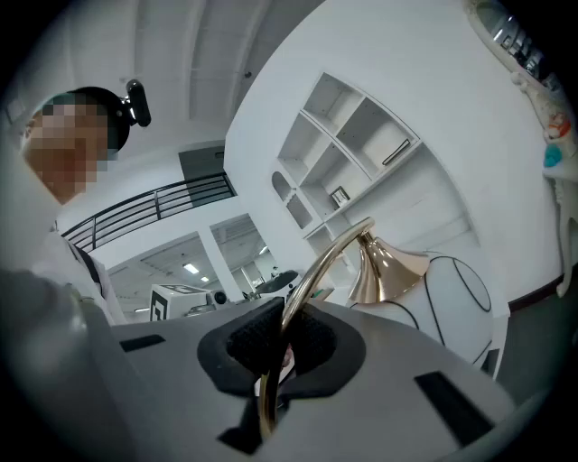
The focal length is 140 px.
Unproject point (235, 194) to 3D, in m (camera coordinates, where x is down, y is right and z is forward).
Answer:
(-0.767, -1.191, 2.879)

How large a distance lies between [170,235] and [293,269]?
6.866 feet

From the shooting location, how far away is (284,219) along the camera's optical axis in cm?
168.9

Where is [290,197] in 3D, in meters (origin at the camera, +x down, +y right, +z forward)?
(-0.256, 0.013, 1.084)

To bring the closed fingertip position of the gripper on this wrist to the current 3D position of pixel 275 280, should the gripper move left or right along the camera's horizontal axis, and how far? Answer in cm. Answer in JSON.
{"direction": "left", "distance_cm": 15.5}

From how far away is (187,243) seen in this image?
258.9 centimetres

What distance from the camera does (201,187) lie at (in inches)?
107.75

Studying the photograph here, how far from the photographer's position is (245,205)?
2583 millimetres

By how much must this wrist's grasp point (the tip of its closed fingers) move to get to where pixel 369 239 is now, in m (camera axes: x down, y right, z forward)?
(-0.044, 0.078, 0.002)

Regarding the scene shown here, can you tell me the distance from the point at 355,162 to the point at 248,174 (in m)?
1.824

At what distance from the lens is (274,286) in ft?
4.855

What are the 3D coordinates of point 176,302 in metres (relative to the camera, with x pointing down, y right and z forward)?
(0.077, -0.116, 0.108)

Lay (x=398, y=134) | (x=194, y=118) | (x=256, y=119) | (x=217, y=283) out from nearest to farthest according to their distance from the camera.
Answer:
(x=398, y=134)
(x=256, y=119)
(x=194, y=118)
(x=217, y=283)

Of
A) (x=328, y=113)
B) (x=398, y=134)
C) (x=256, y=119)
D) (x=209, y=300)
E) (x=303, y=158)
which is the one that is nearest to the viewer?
(x=209, y=300)

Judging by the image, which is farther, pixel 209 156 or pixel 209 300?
pixel 209 156

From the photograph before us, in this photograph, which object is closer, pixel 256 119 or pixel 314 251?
pixel 314 251

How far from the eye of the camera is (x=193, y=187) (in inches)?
103.64

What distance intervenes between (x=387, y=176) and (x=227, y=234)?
125.45 inches

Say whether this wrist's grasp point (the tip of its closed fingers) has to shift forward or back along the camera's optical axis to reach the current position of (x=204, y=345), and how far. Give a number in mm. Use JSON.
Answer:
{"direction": "back", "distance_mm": 62}

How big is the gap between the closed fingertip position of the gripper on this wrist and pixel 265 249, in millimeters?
4498

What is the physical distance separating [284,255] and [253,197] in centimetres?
106.8

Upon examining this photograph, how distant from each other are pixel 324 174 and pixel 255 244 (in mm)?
3863

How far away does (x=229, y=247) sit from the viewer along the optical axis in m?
3.877

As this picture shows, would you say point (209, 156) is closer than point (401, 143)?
No

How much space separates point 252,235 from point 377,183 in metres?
3.769

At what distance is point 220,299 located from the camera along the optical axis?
0.159 metres

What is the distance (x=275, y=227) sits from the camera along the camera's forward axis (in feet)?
6.392
